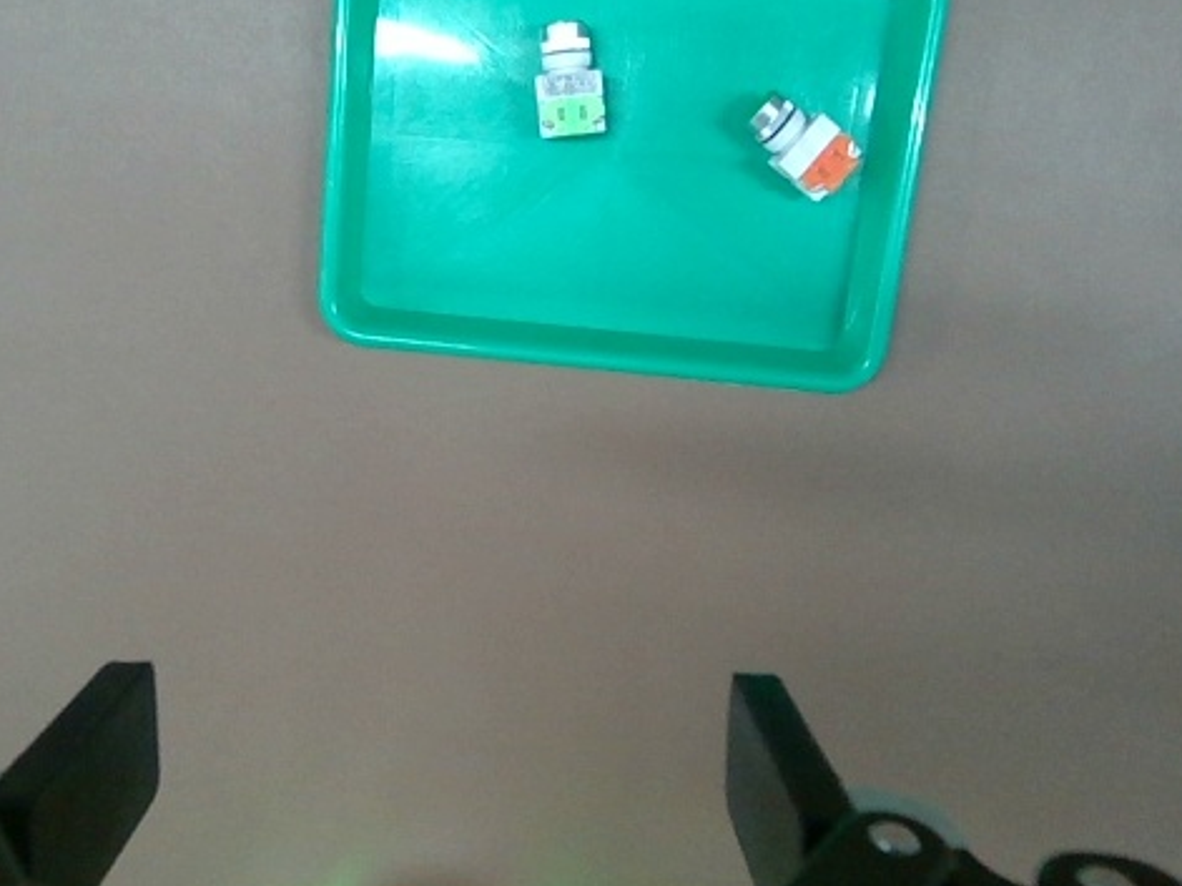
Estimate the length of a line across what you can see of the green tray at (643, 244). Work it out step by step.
Physical size ≈ 33.6 cm
Edges: (331, 120), (916, 171)
Apparent size = √((916 − 331)² + (171 − 120)²) = 587 px
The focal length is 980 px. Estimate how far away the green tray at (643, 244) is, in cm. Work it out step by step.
Depth = focal length × physical size / apparent size = 980 × 33.6 / 587 = 56.1 cm
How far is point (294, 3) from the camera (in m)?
0.57
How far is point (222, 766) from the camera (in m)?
0.69
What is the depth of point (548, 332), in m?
0.60
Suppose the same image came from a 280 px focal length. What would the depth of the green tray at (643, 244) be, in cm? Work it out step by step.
Depth = focal length × physical size / apparent size = 280 × 33.6 / 587 = 16.0 cm
